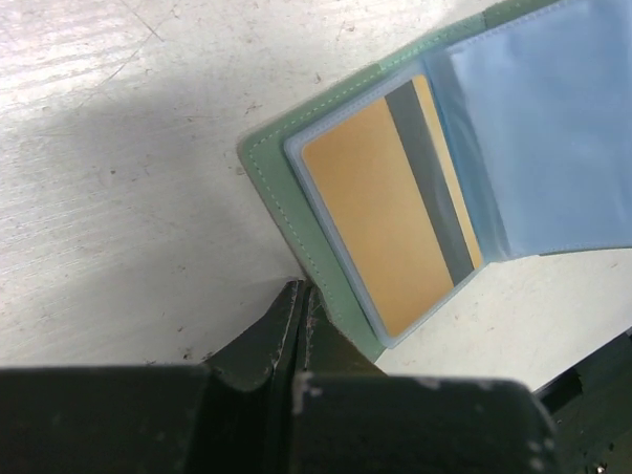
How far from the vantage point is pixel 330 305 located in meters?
0.156

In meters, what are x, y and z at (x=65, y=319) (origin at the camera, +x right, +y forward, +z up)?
(-0.074, 0.121, -0.024)

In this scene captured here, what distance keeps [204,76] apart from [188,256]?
55 millimetres

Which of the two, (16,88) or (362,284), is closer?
(16,88)

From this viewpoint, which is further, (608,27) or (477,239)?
(477,239)

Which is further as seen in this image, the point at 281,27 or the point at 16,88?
the point at 281,27

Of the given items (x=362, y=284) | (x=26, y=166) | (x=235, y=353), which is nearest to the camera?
(x=235, y=353)

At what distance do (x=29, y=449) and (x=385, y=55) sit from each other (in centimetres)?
14.6

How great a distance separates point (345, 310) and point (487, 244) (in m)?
0.069

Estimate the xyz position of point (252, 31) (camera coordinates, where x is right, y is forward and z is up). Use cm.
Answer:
(-1.9, 12.4, 6.1)

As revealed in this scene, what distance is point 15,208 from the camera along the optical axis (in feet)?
0.357

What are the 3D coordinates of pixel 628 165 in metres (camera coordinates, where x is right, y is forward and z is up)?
(0.106, 0.138, 0.024)

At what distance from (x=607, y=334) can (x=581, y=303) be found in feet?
0.147

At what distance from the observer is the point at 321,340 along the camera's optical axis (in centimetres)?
9.2

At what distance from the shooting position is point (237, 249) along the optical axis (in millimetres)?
138

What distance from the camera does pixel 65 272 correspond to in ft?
0.386

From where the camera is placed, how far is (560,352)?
0.787 feet

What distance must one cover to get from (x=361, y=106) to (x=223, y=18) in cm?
5.1

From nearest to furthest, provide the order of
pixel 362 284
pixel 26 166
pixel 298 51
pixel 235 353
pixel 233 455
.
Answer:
pixel 233 455 → pixel 235 353 → pixel 26 166 → pixel 298 51 → pixel 362 284

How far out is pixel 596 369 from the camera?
26.8cm

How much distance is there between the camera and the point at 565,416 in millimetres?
262

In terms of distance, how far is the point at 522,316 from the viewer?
0.215 metres

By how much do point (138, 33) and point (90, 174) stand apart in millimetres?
41
